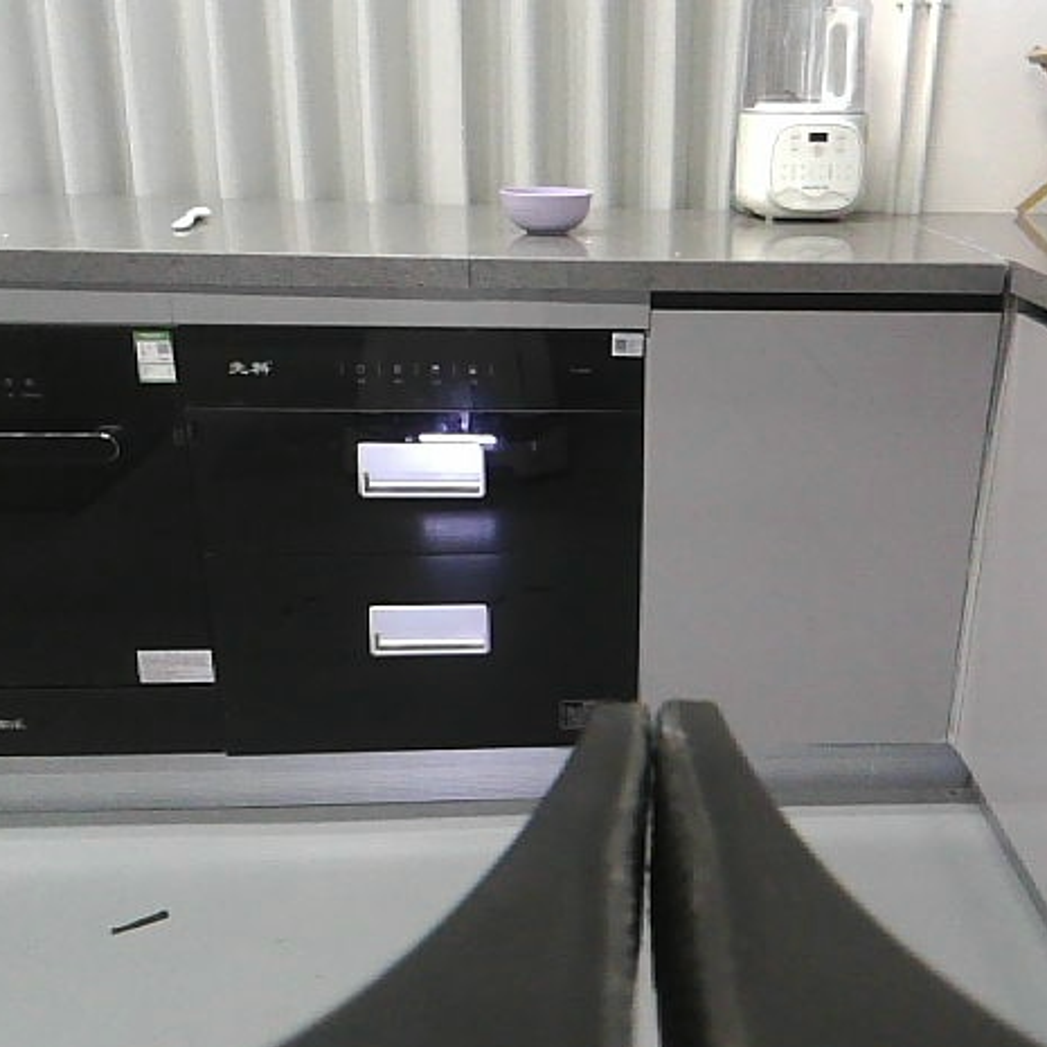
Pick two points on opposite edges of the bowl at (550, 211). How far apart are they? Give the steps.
Physical span ≈ 11.0 cm
Endpoints: (507, 211), (586, 211)
Apparent span = 586 − 507 = 79 px
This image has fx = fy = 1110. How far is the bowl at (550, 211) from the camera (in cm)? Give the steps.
Depth = focal length × physical span / apparent span = 1110 × 11.0 / 79 = 154.6 cm
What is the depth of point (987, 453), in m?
1.520
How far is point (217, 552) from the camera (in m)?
1.500
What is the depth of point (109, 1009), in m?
1.301
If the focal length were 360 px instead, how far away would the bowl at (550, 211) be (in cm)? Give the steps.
Depth = focal length × physical span / apparent span = 360 × 11.0 / 79 = 50.1 cm
